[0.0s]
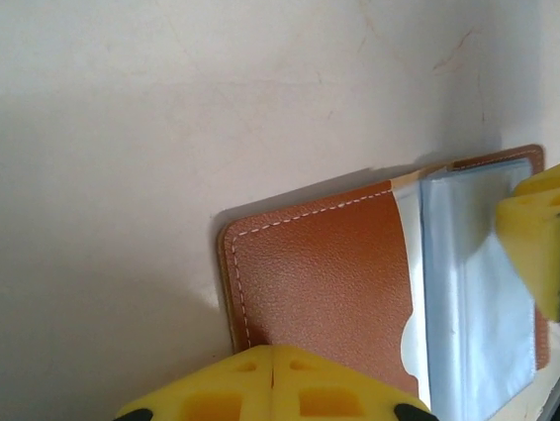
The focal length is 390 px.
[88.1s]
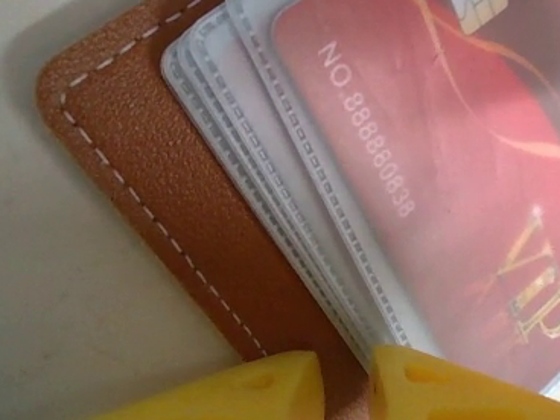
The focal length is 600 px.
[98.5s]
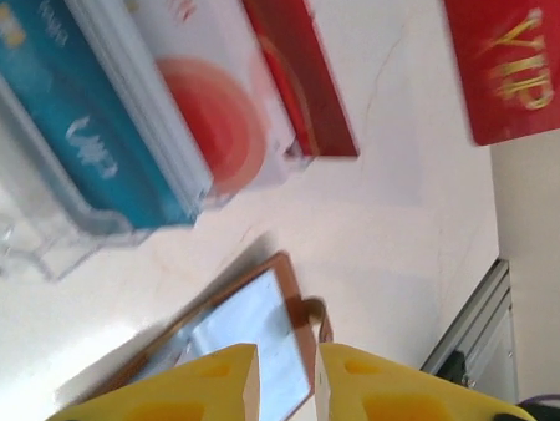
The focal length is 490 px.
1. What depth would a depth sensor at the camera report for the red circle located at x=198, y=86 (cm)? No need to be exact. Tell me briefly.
Roughly 16 centimeters from the viewpoint.
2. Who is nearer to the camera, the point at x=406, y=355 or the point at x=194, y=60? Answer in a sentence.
Pretty sure it's the point at x=194, y=60.
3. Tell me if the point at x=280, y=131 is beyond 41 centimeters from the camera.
no
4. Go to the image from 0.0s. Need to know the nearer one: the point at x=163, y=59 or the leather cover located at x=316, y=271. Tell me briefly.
The point at x=163, y=59, it seems.
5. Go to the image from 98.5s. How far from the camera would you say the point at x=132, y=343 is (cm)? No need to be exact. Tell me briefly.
Approximately 24 centimeters.
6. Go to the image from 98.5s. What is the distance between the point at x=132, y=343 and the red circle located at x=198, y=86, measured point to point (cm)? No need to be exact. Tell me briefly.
roughly 14 centimeters
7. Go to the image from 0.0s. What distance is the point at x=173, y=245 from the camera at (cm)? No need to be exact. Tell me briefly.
8 centimeters, roughly.
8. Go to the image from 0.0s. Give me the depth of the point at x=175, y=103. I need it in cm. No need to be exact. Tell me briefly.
Approximately 8 centimeters.
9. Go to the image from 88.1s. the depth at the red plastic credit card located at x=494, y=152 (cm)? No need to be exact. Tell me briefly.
9 centimeters.
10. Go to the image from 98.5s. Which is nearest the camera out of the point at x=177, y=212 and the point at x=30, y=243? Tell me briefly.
The point at x=177, y=212, it seems.
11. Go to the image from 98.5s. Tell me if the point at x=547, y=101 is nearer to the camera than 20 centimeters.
yes
